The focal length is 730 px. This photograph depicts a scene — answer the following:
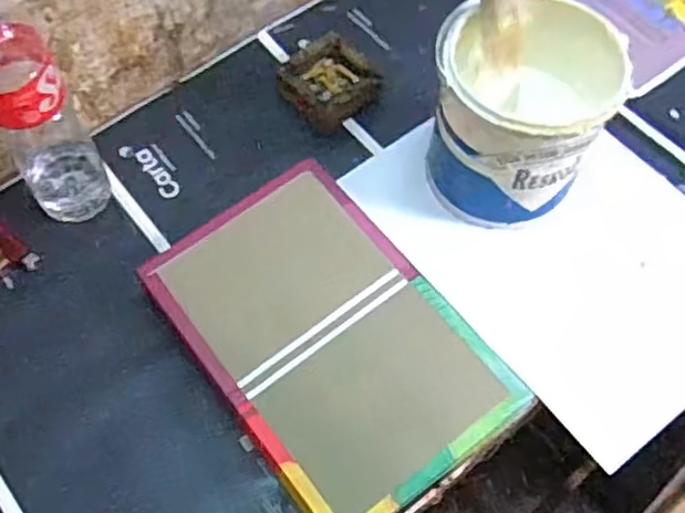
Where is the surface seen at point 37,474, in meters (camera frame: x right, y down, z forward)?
(-0.320, 0.228, 0.734)

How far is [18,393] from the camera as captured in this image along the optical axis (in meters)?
0.779

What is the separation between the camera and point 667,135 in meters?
0.950

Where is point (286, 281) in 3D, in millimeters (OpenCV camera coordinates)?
(-67, 30, 849)

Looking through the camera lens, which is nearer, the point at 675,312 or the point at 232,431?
the point at 232,431

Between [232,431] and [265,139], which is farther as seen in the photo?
[265,139]

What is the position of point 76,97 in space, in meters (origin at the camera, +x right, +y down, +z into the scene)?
(-0.341, -0.203, 0.931)

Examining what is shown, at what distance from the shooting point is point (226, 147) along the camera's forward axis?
946mm

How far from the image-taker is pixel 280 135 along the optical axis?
95.1cm

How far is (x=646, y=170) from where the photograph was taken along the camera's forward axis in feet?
3.019

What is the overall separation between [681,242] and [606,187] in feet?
0.355

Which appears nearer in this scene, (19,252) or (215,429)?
(215,429)

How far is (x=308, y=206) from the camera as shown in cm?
83.6

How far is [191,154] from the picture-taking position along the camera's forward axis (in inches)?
37.23

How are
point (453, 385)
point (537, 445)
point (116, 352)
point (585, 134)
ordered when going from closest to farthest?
point (585, 134) < point (116, 352) < point (453, 385) < point (537, 445)

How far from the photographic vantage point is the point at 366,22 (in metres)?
1.057

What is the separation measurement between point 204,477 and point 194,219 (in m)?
0.317

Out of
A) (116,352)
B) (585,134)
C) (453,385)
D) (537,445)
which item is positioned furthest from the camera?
(537,445)

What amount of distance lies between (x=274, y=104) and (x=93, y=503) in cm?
54.5

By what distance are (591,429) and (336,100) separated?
50.3 centimetres

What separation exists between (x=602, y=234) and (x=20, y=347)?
70.2 centimetres

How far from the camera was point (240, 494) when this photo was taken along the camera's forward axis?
2.390 feet

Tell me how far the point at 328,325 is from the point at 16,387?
35.2cm
